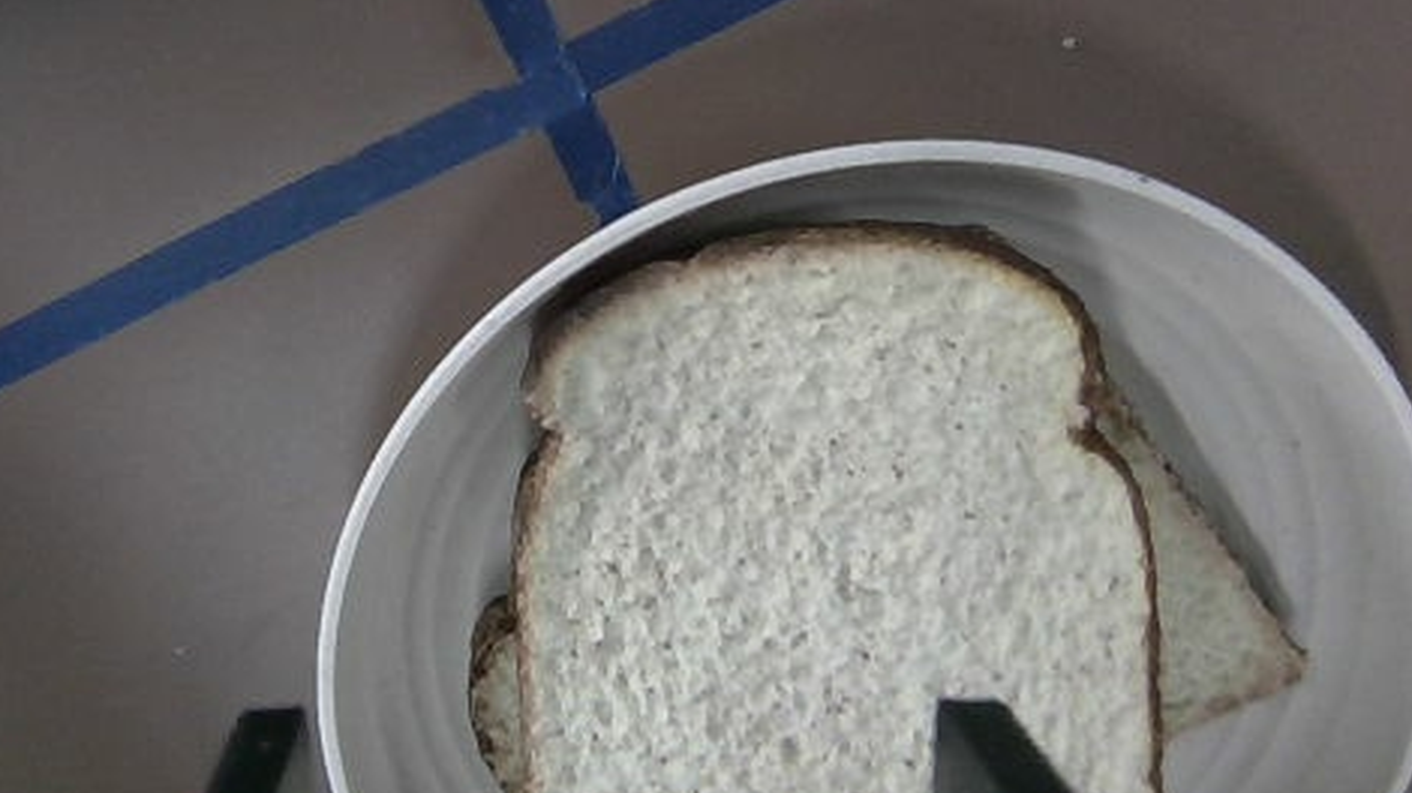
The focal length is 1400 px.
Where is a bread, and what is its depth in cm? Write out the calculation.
Location: (824, 503)
Edges: (517, 615), (1151, 593)
Size in pixels = sqrt((1151 - 517)**2 + (615 - 593)**2) = 634 px
Real size ~ 10.0 cm
Distance = focal length * real size / size in pixels = 1400 * 10.0 / 634 = 22.1 cm
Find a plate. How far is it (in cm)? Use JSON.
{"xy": [1260, 382], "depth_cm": 24.0}
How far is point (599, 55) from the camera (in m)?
0.238
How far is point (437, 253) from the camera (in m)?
0.249
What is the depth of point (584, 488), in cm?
23.3
